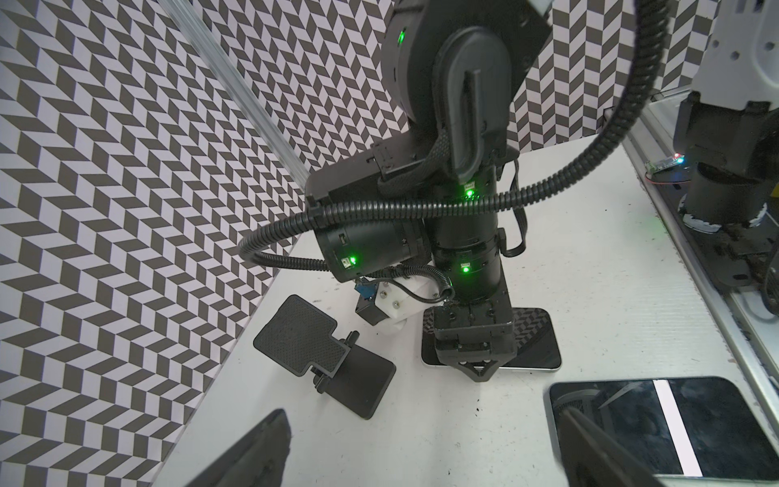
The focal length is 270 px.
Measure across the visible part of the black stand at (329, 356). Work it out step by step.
True size: about 15.7 cm
Opposite edges: (269, 320), (385, 390)
Apparent size = sqrt((385 - 269)^2 + (390 - 320)^2) = 135 px
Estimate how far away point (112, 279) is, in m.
0.40
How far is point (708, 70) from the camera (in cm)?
22.3
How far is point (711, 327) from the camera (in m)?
0.26
